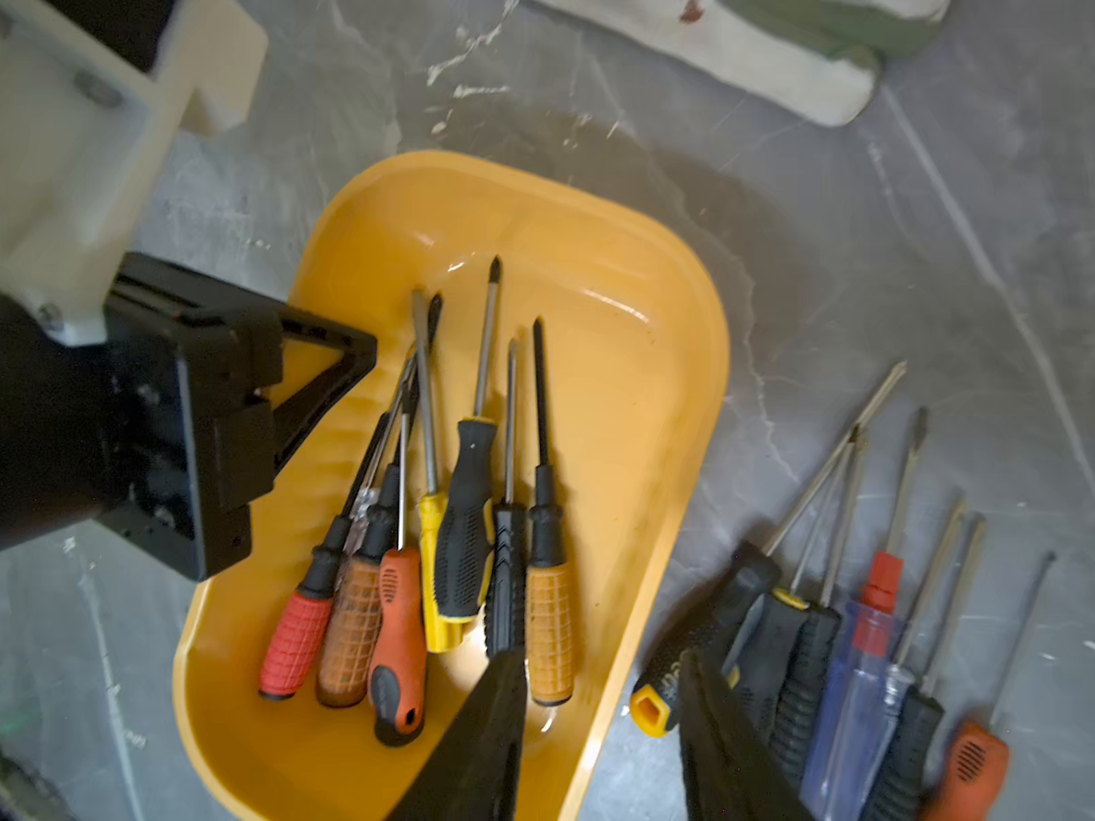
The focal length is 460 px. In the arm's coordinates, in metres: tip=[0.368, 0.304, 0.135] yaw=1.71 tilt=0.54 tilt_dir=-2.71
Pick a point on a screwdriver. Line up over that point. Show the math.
Screwdriver: at (462, 562)
Where the gripper would land: (630, 547)
Error right in the picture ≈ -0.070 m
Error up in the picture ≈ -0.004 m
Picture right, in the arm's axes = (cos(yaw), sin(yaw)) = (cos(1.71), sin(1.71)) = (-0.139, 0.990)
Picture up, in the arm's axes = (-sin(yaw), cos(yaw)) = (-0.990, -0.139)
Move = error right * picture right + error up * picture up = -0.070 * (-0.139, 0.990) + (-0.004) * (-0.990, -0.139) = (0.014, -0.069) m
Target = tip + move = (0.368, 0.304) + (0.014, -0.069) = (0.382, 0.235) m
Length of the move = sqrt(0.014^2 + (-0.069)^2) = 0.070 m
Lined up before moving (within 0.02 m)? 0.070 >= 0.02, so no
